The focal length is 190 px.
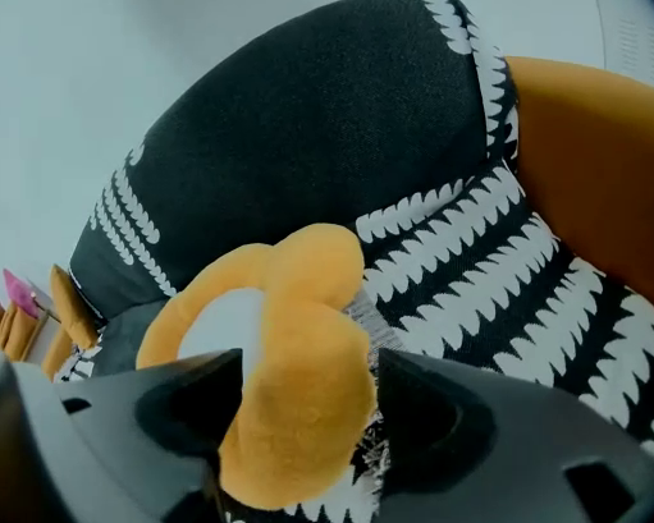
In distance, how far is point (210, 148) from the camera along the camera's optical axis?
0.622 feet

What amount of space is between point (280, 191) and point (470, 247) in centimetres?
20.7

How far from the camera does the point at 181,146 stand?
186 millimetres

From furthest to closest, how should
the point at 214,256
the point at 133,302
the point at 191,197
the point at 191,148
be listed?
the point at 133,302 > the point at 214,256 > the point at 191,197 > the point at 191,148

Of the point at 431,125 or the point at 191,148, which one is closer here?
the point at 431,125

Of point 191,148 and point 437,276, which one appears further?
point 191,148

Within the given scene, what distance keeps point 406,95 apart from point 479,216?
0.139 m

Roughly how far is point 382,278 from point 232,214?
20.0 centimetres

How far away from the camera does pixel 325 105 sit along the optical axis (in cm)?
16.5

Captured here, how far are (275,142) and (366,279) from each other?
0.176m

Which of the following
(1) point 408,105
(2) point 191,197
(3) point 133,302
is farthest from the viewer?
(3) point 133,302

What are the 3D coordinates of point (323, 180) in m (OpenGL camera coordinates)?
(-0.003, 0.090, -0.207)

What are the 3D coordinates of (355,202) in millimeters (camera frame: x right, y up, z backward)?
(33, 68, -218)

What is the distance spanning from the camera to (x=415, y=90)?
148 millimetres

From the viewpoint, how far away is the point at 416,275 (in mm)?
171

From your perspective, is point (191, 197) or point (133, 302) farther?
point (133, 302)

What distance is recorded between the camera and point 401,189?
20.5 cm

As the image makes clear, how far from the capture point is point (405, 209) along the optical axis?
0.209m

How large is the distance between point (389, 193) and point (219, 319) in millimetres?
224

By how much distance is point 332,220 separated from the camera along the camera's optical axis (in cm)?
23.2

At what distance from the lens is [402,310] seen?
15.7 centimetres

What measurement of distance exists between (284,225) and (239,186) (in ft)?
0.247

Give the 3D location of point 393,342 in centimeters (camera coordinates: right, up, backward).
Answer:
(5.2, -6.2, -14.2)
